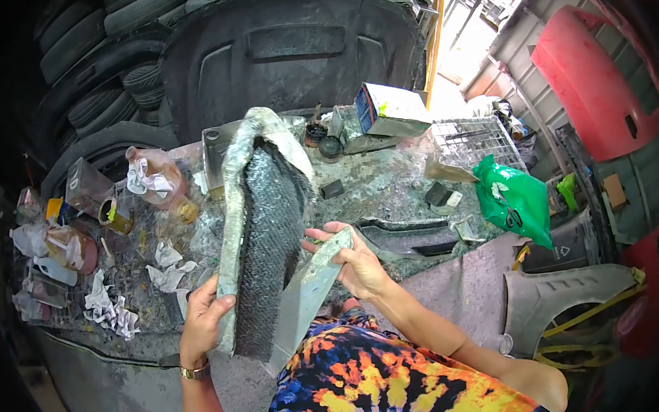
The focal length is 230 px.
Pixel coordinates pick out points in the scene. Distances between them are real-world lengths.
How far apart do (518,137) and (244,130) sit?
246.6 cm

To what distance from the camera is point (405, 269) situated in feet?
2.342

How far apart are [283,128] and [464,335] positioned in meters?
0.474

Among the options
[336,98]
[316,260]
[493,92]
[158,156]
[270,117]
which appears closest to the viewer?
[270,117]

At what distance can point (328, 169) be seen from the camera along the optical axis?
82.6 centimetres

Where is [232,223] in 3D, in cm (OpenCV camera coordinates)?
(-12.5, 2.2, 27.8)

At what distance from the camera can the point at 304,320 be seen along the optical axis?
1.282 ft

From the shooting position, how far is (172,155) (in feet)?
2.487

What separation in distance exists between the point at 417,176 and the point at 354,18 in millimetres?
1080

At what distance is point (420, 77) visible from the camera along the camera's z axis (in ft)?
5.301

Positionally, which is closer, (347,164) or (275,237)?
(275,237)

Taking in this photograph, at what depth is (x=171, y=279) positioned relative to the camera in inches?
23.00

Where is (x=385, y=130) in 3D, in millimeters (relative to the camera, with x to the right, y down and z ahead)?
(186, -250, 726)

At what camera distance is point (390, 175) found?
2.761 feet

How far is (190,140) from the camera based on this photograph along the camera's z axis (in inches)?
52.81

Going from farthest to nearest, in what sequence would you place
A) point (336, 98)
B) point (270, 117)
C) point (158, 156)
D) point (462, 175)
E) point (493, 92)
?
point (493, 92) > point (336, 98) > point (462, 175) > point (158, 156) > point (270, 117)

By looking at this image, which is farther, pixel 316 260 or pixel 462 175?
pixel 462 175

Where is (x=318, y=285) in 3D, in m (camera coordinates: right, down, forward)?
(-0.019, 0.137, 0.384)

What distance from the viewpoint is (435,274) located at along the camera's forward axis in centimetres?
151.8

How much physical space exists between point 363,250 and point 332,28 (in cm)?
137.6

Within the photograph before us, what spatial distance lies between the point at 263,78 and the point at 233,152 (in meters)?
1.310

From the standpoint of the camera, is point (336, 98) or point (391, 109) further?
point (336, 98)

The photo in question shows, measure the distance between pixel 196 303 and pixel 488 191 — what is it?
105.7 cm
